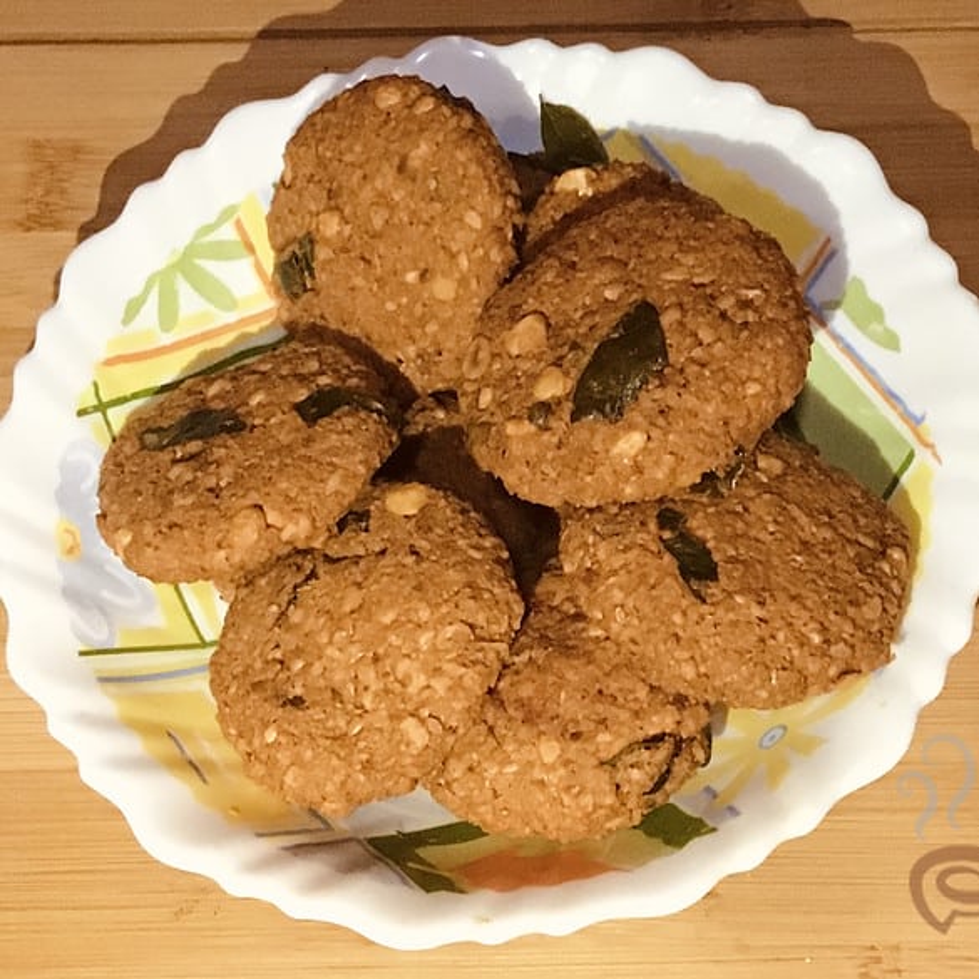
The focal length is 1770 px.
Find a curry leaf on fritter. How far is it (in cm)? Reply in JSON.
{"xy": [621, 365], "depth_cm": 30.1}
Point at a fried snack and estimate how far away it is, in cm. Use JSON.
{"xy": [633, 350], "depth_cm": 30.2}
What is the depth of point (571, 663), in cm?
31.0
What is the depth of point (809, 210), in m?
0.35
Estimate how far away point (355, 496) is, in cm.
31.5
